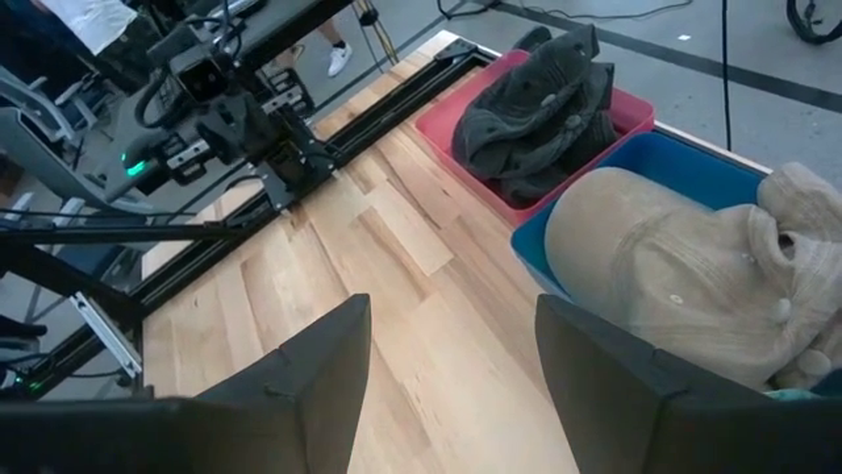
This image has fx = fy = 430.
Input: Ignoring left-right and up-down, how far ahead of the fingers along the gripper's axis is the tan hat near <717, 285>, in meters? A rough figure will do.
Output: 0.17 meters.
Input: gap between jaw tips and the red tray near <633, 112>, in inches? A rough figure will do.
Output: 17 inches.
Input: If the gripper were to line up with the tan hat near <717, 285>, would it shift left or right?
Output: Right.
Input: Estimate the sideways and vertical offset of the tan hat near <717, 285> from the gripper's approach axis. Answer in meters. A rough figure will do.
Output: 0.20 meters to the right, 0.08 meters down.
